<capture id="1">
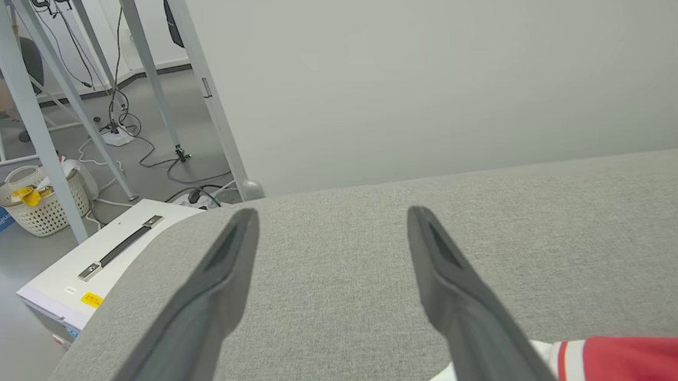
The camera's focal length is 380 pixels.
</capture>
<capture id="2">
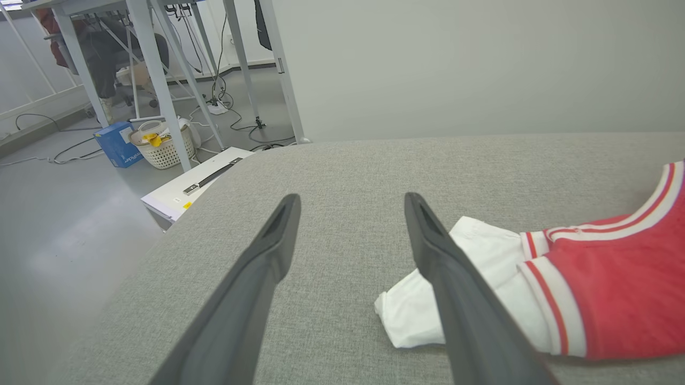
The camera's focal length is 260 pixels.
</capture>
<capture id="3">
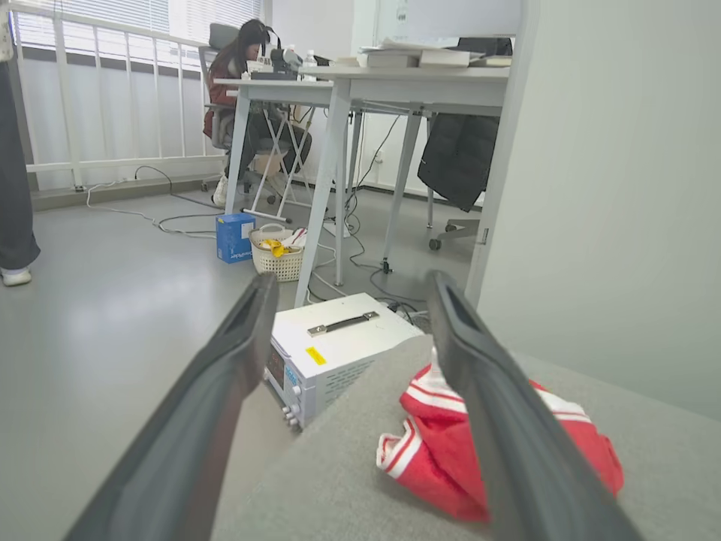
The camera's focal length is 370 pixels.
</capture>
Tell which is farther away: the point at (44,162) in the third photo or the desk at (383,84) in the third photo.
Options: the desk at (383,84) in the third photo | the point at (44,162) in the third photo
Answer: the point at (44,162) in the third photo
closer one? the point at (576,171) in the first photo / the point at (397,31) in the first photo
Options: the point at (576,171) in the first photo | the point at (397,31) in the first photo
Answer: the point at (576,171) in the first photo
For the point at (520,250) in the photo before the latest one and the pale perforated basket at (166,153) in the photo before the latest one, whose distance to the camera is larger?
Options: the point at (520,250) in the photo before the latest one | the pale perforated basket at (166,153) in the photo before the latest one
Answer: the pale perforated basket at (166,153) in the photo before the latest one
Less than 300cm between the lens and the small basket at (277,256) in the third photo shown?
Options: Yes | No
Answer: Yes
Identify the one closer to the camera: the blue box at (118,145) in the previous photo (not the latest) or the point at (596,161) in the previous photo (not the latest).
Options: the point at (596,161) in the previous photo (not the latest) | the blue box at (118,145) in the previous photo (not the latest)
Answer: the point at (596,161) in the previous photo (not the latest)
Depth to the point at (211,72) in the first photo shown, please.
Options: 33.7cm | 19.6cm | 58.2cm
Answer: 58.2cm
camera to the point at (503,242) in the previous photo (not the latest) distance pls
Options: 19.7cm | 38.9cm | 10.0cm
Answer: 19.7cm
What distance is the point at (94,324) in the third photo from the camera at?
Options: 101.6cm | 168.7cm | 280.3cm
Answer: 101.6cm
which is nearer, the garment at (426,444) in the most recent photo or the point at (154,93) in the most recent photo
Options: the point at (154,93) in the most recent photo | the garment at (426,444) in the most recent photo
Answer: the garment at (426,444) in the most recent photo
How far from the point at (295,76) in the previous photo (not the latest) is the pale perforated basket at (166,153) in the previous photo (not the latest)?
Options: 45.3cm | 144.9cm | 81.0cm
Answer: 81.0cm
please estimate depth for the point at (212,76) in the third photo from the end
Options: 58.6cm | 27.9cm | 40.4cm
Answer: 58.6cm
